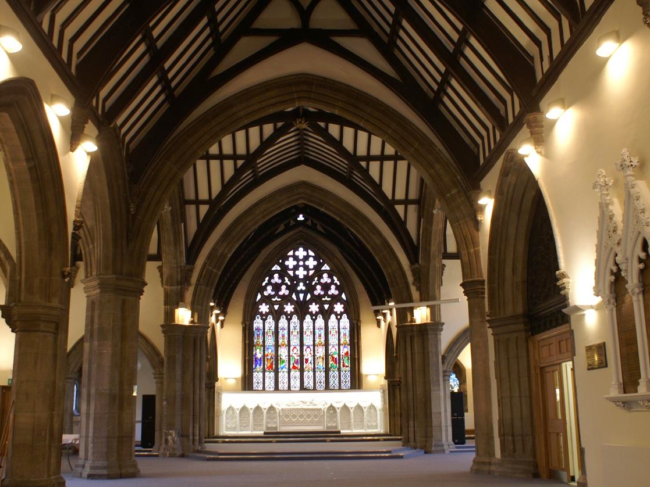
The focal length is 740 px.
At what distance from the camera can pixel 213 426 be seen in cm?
2167

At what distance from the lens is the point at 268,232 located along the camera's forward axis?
22667 mm

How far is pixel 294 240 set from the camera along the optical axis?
24.7 metres

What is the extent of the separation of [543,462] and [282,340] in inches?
632

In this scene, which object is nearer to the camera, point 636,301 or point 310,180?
point 636,301

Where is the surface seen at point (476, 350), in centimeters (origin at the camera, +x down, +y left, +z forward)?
(163, -230, 1119)

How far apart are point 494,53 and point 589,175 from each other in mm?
2124

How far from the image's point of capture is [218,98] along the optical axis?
11996 millimetres

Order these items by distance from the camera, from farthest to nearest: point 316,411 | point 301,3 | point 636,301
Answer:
point 316,411, point 301,3, point 636,301

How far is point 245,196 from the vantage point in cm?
1739

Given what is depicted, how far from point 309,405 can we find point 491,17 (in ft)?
49.2

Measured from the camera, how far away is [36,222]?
7.92 m

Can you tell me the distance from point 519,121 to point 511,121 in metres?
0.41

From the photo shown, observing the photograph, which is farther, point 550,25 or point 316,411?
point 316,411

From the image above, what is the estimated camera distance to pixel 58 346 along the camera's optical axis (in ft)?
26.2

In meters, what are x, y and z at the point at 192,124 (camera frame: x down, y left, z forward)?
(-1.92, 2.12, 11.80)

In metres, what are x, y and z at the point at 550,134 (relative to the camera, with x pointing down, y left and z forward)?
(-1.21, -2.51, 8.18)

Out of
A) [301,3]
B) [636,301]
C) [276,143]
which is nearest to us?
[636,301]

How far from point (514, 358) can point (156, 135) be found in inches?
250

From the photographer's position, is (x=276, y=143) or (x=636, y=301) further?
(x=276, y=143)

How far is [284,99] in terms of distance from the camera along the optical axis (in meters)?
12.3

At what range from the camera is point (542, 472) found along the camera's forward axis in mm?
9733

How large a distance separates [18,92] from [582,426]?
6.51 m
